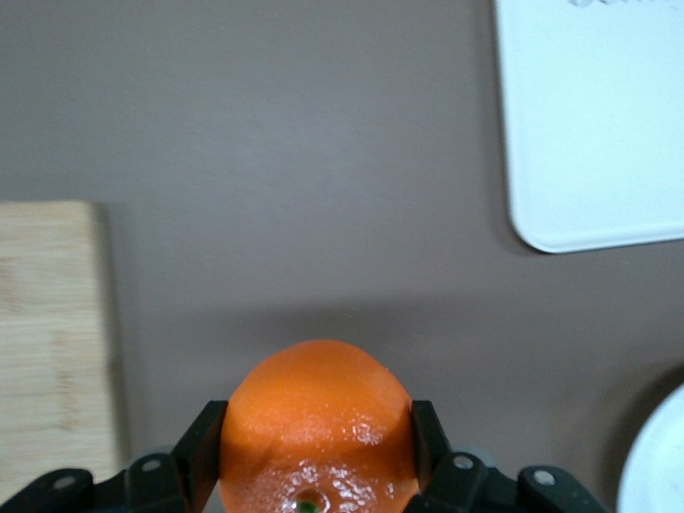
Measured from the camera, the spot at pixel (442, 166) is 30.7 cm away.
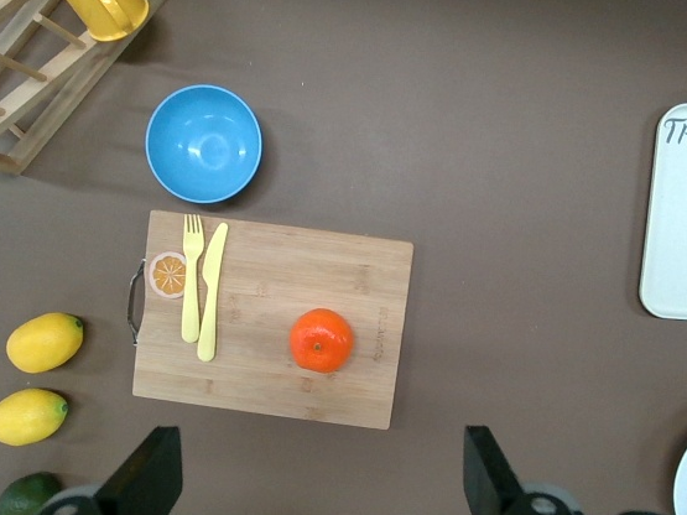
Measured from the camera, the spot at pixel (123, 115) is 61.3 cm away.
